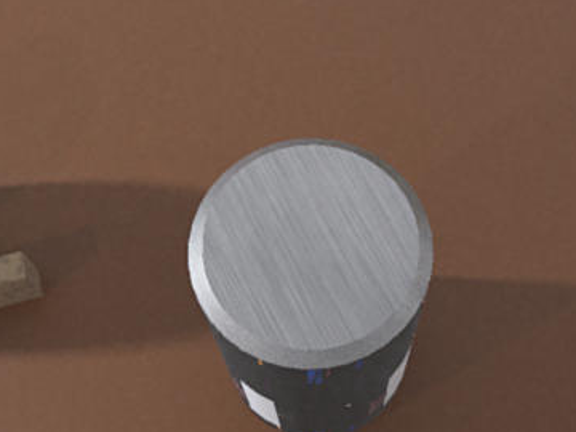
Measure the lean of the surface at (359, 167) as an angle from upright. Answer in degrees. 89°.
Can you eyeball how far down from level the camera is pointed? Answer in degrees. 69°.
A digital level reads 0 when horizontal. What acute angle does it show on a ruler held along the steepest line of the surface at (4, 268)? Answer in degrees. 0°.
